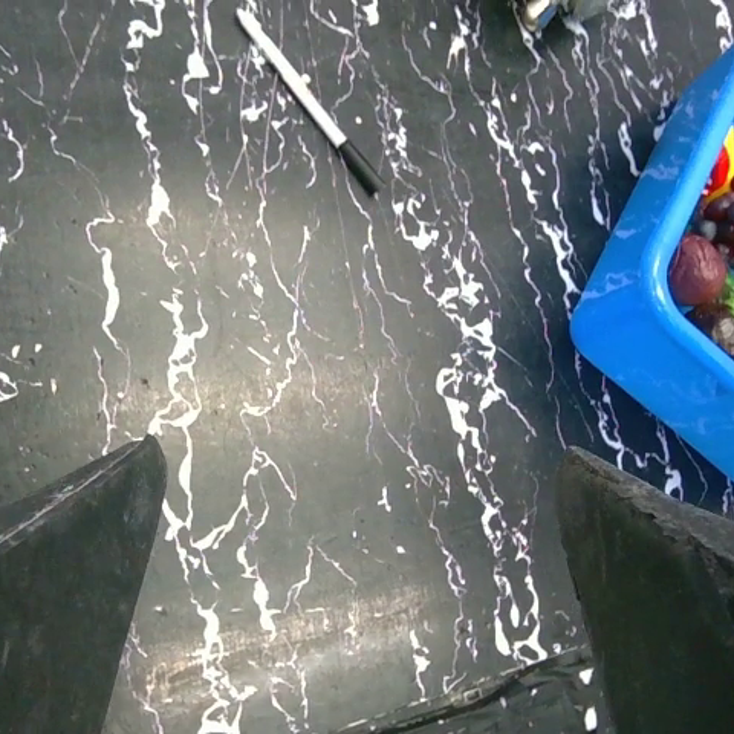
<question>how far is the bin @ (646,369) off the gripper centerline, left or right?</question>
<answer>I need to move sideways to line up with the bin @ (646,369), and the move is 8.2 inches right.</answer>
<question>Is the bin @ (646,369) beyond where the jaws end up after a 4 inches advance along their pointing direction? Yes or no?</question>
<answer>yes</answer>
